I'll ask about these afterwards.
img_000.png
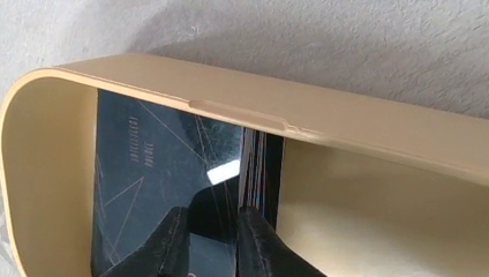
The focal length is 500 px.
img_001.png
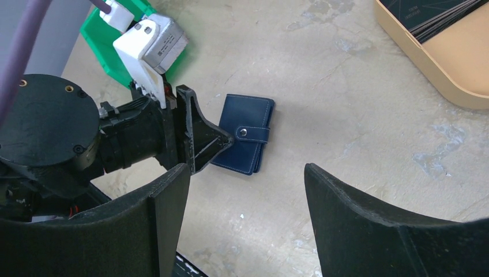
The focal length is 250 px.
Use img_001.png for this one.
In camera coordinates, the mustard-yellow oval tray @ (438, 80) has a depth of 24.8 centimetres.
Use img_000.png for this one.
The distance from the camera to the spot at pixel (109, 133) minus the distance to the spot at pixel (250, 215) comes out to 2.7 centimetres.
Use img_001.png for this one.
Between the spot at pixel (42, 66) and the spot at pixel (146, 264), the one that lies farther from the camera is the spot at pixel (42, 66).
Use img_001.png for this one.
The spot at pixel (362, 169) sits 28.6 centimetres from the camera.
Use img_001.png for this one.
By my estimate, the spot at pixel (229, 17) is 41.0 centimetres from the camera.
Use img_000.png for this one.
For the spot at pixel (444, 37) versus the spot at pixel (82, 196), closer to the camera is the spot at pixel (444, 37).
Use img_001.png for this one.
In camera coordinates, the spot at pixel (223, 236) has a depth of 34.5 centimetres.
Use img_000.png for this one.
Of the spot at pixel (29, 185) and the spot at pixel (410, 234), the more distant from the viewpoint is the spot at pixel (29, 185).
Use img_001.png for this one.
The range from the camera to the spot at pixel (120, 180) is 45.0 centimetres.
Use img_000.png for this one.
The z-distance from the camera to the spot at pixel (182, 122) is 14.1 centimetres.
